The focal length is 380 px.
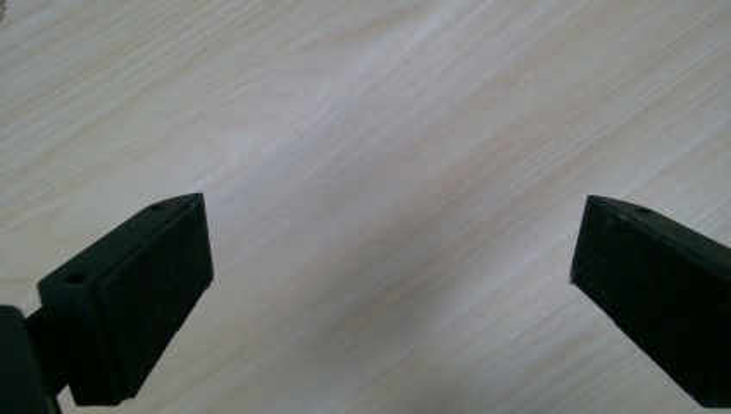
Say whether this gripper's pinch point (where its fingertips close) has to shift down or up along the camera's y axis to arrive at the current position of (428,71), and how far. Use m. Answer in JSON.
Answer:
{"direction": "up", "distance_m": 0.069}

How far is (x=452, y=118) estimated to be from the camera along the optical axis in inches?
7.10

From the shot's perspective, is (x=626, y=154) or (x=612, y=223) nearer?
(x=612, y=223)

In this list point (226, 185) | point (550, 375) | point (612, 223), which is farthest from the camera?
point (226, 185)

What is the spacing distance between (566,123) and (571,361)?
4.25 inches

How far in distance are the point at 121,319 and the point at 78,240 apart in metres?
0.157

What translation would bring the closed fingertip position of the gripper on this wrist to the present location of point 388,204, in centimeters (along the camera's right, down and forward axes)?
(0.1, -0.3, 6.4)

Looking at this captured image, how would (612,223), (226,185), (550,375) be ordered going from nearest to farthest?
(612,223)
(550,375)
(226,185)

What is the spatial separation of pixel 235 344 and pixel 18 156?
0.151 meters

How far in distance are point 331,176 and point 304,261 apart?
0.137 ft

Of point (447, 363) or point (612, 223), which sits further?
point (447, 363)

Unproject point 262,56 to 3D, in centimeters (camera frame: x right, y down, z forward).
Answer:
(-5.3, -7.8, 19.2)

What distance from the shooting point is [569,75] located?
0.591ft

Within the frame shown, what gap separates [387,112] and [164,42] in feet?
0.409

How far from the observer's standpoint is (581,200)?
0.171m

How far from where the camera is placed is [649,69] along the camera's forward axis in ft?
0.585

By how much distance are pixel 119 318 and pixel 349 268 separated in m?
0.116

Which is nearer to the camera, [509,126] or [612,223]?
[612,223]

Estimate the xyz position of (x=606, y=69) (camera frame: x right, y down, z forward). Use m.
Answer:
(0.116, -0.067, 0.180)

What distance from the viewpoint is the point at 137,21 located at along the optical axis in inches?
7.86

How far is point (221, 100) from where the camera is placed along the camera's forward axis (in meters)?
0.189

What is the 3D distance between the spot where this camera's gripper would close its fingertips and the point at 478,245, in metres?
0.074

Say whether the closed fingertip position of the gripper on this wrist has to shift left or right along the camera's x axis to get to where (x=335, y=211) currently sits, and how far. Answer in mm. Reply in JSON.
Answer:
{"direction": "left", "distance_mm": 24}

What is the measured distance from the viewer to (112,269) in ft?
0.200

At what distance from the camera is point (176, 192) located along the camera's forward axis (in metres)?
0.183

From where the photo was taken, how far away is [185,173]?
0.184 metres

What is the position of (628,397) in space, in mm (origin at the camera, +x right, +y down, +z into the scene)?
(111, 81, 157)
